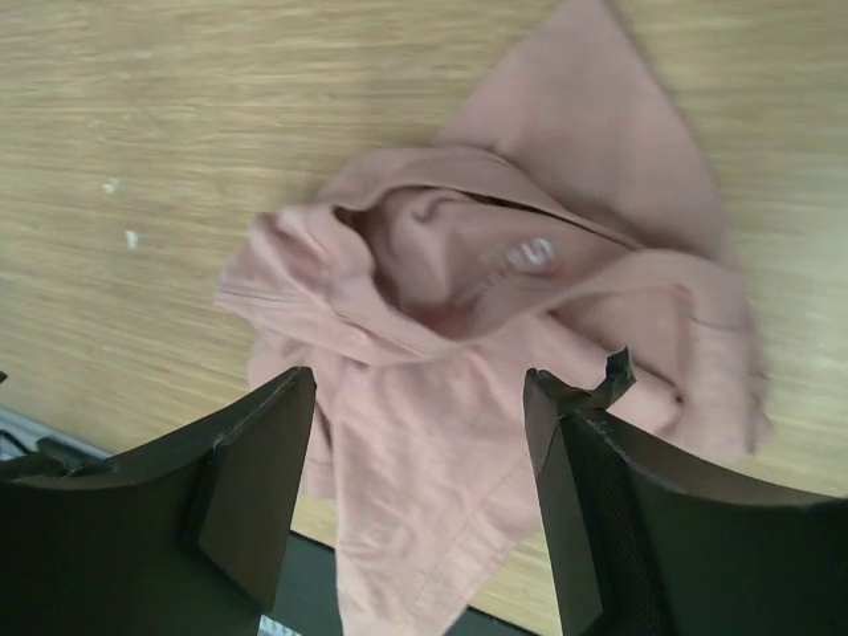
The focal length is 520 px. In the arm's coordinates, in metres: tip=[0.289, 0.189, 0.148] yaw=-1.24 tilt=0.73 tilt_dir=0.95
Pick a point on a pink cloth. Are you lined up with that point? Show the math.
Pink cloth: at (551, 237)
Where the gripper would land, going straight down: (506, 311)
Error right in the picture ≈ 0.008 m
Error up in the picture ≈ 0.028 m
Picture right, in the arm's axes = (cos(yaw), sin(yaw)) = (cos(-1.24), sin(-1.24)) = (0.325, -0.946)
Picture up, in the arm's axes = (-sin(yaw), cos(yaw)) = (0.946, 0.325)
Move = error right × picture right + error up × picture up = 0.008 × (0.325, -0.946) + 0.028 × (0.946, 0.325) = (0.029, 0.002) m
New position = tip + move = (0.289, 0.189) + (0.029, 0.002) = (0.318, 0.191) m
Length of the move = √(0.029² + 0.002²) = 0.029 m
Lined up (within 0.02 m)? 0.029 ≥ 0.02, so no
